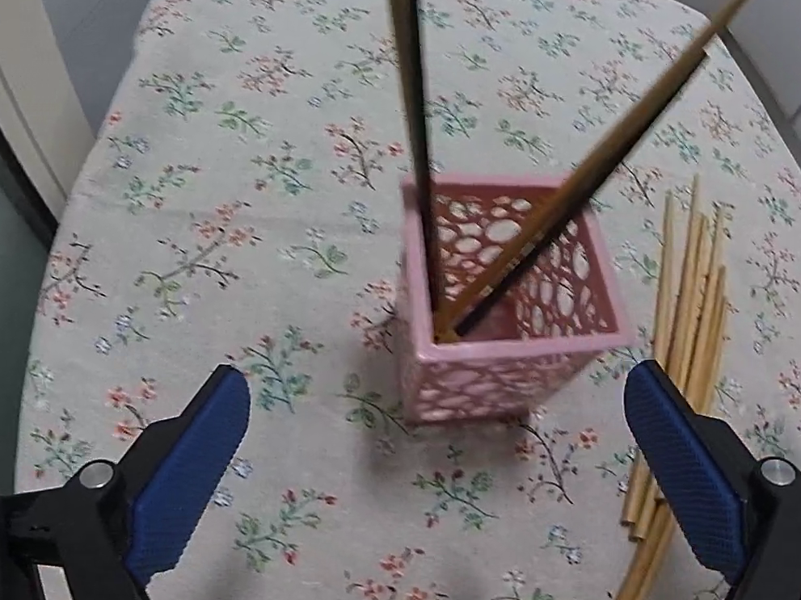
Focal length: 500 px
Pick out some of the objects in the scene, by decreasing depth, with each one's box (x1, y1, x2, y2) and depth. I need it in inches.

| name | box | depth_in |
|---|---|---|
| wooden chopstick | [678, 216, 720, 388] | 12.6 |
| wooden chopstick | [686, 209, 727, 407] | 11.1 |
| wooden chopstick | [629, 175, 705, 541] | 11.1 |
| wooden chopstick | [622, 191, 676, 526] | 8.8 |
| pink plastic basket | [394, 174, 632, 422] | 8.2 |

